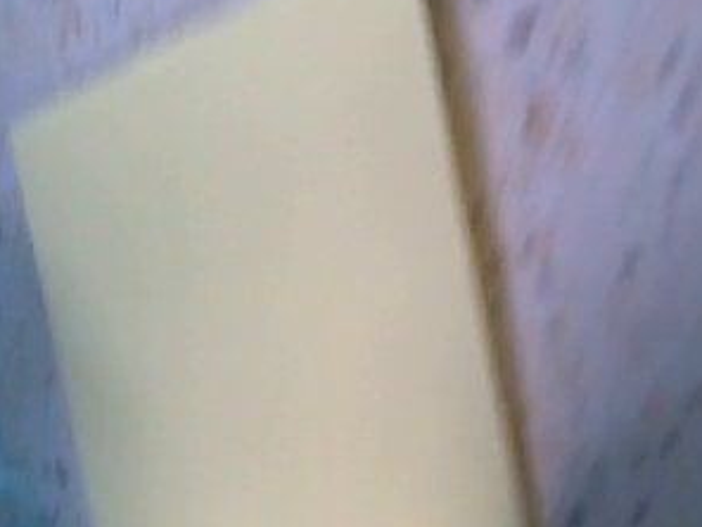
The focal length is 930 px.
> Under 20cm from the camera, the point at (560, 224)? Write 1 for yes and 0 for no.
1
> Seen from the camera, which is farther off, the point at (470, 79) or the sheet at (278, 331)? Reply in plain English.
Of the point at (470, 79) and the sheet at (278, 331), the one sitting further away is the sheet at (278, 331).
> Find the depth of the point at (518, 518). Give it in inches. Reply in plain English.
From where the picture was taken, the point at (518, 518) is about 3.6in away.
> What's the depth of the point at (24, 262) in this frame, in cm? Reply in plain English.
In this image, the depth of the point at (24, 262) is roughly 17.4cm.
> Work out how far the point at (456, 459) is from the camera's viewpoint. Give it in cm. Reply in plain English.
The estimated depth of the point at (456, 459) from the camera is 9.8cm.
